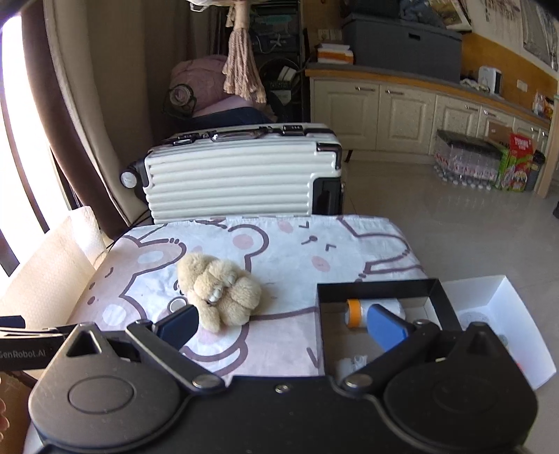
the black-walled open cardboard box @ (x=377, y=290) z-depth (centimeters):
36.7
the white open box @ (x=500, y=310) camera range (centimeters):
49.2
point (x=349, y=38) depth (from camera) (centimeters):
116.2
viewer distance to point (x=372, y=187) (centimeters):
111.9
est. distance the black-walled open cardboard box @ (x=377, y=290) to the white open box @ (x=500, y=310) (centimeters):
45.7
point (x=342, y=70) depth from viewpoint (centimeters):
105.2
